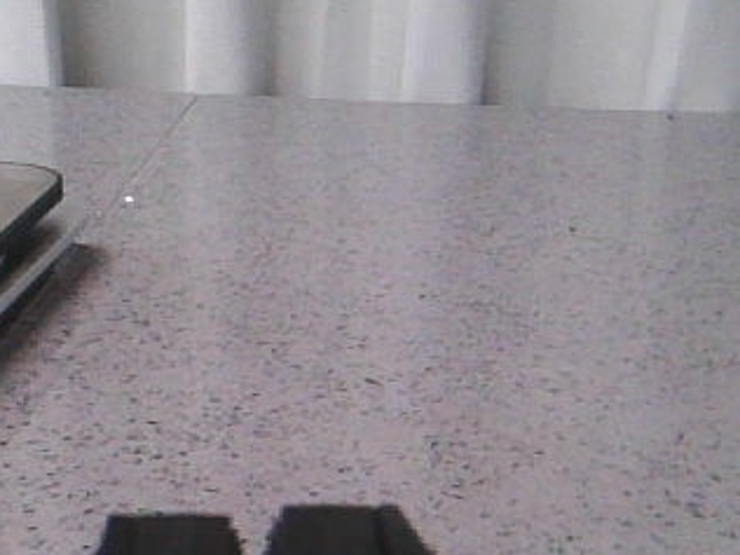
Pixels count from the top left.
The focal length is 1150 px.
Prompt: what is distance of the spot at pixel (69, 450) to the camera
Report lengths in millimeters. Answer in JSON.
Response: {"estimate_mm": 319}

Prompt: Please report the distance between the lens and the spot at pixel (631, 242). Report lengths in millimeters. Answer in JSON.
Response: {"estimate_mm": 505}

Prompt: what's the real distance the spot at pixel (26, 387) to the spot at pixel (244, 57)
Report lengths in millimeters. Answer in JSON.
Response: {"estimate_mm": 407}

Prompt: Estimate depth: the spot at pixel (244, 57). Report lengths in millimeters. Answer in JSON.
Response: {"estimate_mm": 719}

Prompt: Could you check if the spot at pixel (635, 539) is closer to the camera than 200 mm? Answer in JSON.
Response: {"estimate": false}

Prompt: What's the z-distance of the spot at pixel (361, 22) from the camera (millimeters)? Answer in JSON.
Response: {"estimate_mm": 720}

